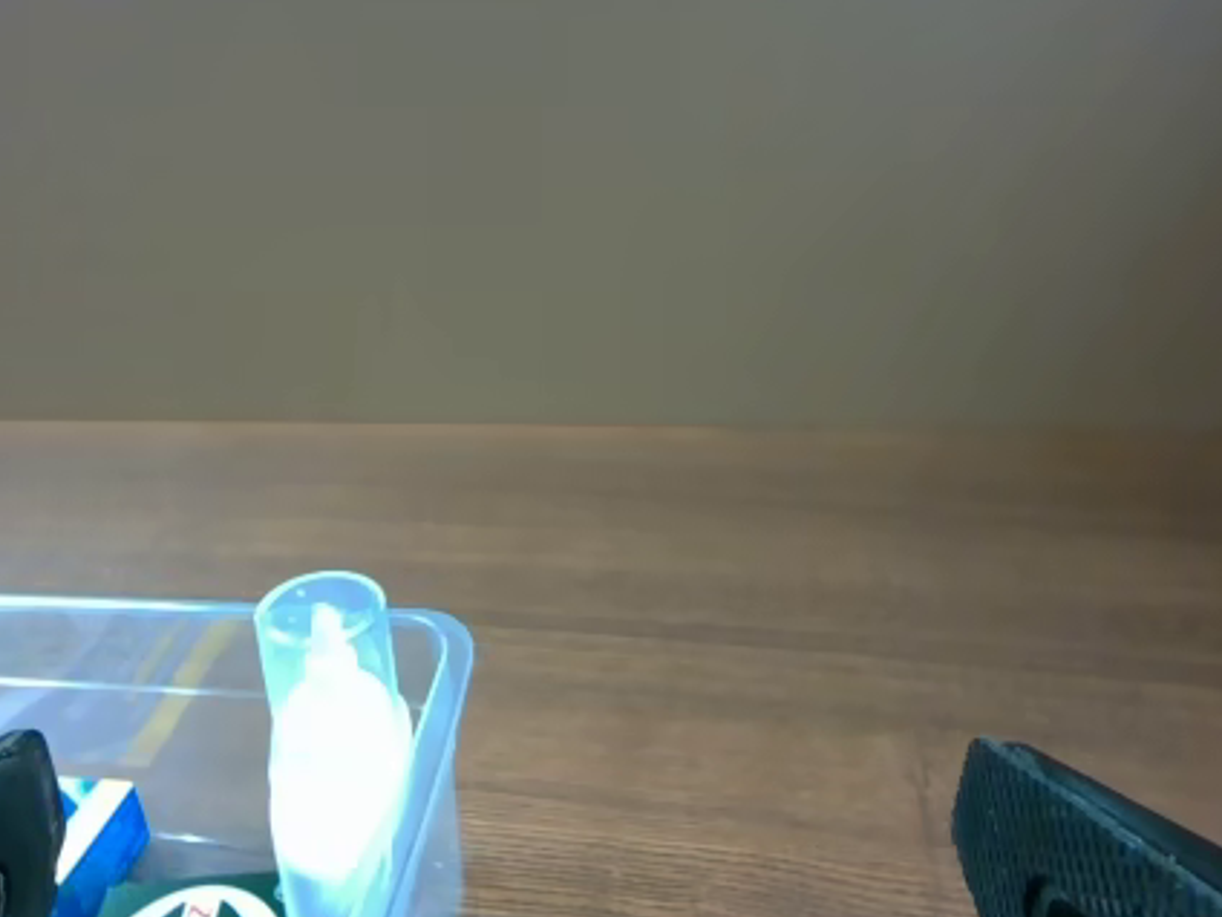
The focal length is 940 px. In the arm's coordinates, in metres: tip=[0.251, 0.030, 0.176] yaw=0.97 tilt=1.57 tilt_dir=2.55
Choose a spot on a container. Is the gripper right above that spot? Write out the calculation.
Container: pixel (442, 656)
Where the gripper would land: below the picture
Gap right in the picture ≈ -0.034 m
Gap up in the picture ≈ 0.143 m
Picture right, in the arm's axes = (cos(yaw), sin(yaw)) = (cos(0.97), sin(0.97)) = (0.565, 0.825)
Picture up, in the arm's axes = (-sin(yaw), cos(yaw)) = (-0.825, 0.565)
Move = gap right × picture right + gap up × picture up = -0.034 × (0.565, 0.825) + 0.143 × (-0.825, 0.565) = (-0.137, 0.053) m
Target = tip + move = (0.251, 0.030) + (-0.137, 0.053) = (0.114, 0.083) m
Length of the move = √((-0.137)² + 0.053²) = 0.147 m
Lined up (within 0.02 m)? 0.147 ≥ 0.02, so no
